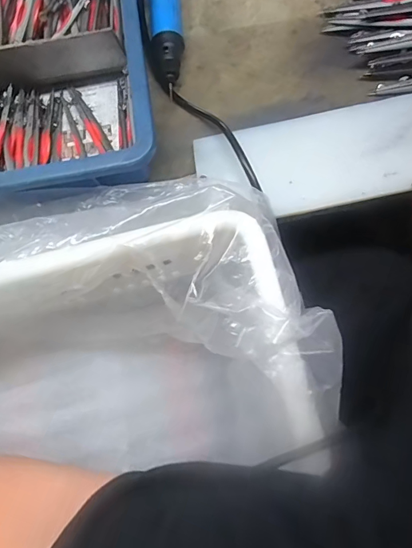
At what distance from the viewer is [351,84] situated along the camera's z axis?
1.288ft

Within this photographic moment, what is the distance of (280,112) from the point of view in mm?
387

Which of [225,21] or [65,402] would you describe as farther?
[225,21]

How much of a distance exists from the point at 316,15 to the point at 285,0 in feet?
0.14

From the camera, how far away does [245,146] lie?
375mm

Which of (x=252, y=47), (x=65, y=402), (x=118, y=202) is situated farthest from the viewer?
(x=252, y=47)

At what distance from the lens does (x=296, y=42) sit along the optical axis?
40.9cm

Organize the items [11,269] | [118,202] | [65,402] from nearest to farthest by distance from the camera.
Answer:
[11,269]
[118,202]
[65,402]

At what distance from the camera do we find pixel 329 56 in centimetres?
40.4

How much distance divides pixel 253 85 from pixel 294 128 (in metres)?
0.07

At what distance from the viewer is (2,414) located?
38.2 centimetres

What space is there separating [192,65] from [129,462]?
0.38 m

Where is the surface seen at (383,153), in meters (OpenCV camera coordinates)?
(0.164, -0.113, 0.366)

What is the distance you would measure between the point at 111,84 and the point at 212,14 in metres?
0.14

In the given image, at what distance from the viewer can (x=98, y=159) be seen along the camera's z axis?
313mm

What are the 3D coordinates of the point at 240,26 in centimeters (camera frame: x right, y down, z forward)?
(3.9, -27.8, 42.1)

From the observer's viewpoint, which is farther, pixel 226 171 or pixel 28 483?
pixel 226 171

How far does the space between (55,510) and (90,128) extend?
302 millimetres

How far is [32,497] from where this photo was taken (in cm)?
24.1

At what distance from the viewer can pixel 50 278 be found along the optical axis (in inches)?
11.09

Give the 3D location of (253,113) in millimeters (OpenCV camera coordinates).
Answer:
(47, -161, 388)

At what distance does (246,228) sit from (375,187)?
159mm

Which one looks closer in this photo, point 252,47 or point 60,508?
point 60,508
